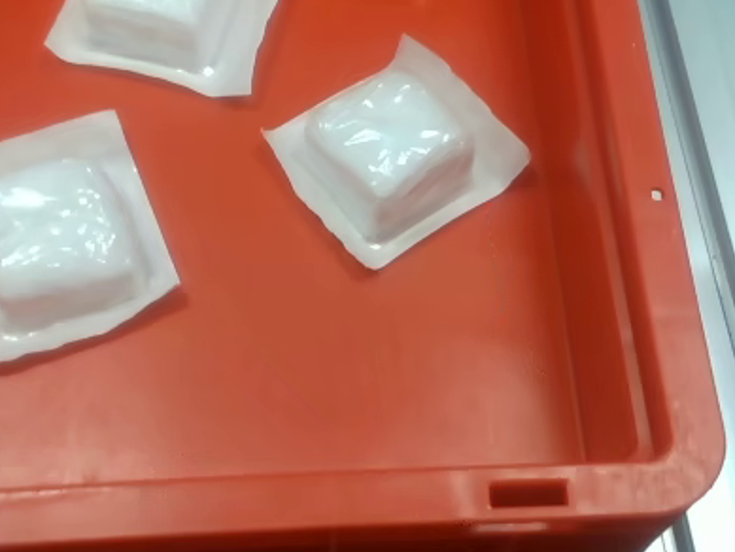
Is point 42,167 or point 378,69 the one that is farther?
point 378,69

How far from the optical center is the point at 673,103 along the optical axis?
1.530 ft

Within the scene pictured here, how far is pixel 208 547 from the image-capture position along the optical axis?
0.315m

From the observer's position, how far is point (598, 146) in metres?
0.378

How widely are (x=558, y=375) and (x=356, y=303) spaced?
0.077 meters

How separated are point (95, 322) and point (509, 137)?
0.546 feet

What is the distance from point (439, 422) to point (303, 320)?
0.061 m

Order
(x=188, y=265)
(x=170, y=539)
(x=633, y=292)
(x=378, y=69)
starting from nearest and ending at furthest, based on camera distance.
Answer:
(x=170, y=539) → (x=633, y=292) → (x=188, y=265) → (x=378, y=69)

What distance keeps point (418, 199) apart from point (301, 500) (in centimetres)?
14.5

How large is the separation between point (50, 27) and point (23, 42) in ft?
0.040

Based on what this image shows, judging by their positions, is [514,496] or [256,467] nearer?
[514,496]

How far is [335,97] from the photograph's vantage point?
17.89 inches

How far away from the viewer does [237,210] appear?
0.434 m

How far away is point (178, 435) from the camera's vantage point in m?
0.395

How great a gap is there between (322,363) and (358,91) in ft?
0.337

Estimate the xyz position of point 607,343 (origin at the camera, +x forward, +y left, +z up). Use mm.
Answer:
(365, -76, -21)

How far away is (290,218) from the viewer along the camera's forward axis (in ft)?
1.423

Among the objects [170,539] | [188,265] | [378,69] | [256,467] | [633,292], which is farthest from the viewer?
[378,69]

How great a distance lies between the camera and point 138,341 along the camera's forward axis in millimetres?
409

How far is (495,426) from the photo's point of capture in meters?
0.400

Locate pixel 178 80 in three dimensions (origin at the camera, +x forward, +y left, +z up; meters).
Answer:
(0.456, 0.075, 0.077)

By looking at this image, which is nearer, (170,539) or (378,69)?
(170,539)

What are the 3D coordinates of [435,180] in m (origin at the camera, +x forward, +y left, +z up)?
(0.419, -0.025, 0.035)
